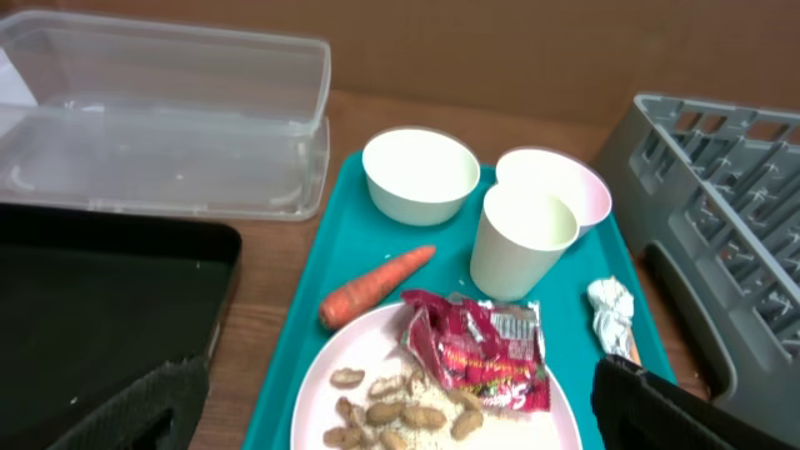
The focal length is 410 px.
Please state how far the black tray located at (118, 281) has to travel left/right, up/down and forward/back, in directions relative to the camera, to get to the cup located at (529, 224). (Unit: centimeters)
33.7 right / 4.6 up / 3.5 forward
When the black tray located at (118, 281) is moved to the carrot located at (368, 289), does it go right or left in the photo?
right
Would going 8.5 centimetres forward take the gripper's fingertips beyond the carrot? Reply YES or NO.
NO
